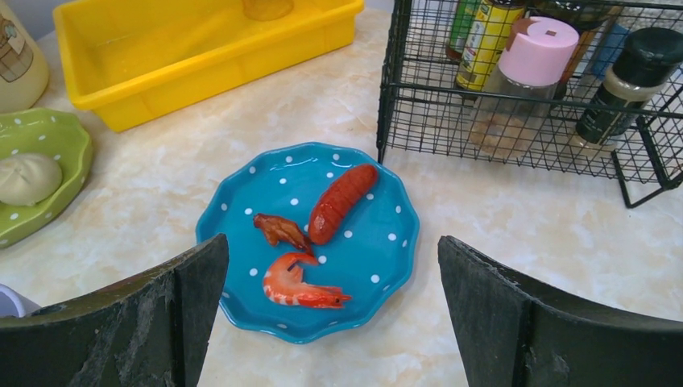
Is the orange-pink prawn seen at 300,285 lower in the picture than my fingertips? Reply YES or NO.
YES.
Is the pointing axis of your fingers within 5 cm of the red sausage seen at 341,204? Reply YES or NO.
NO.
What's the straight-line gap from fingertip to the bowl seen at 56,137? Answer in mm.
431 mm.
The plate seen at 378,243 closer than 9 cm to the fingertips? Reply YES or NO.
NO.
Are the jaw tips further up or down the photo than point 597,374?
Up.
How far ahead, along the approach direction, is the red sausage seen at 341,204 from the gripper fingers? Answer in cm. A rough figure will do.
12 cm.
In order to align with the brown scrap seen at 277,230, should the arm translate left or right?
Left.
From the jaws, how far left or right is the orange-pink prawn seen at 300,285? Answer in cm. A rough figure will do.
Left: 3 cm.
